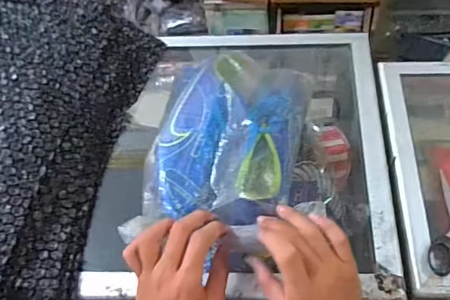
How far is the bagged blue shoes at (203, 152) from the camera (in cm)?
50.7
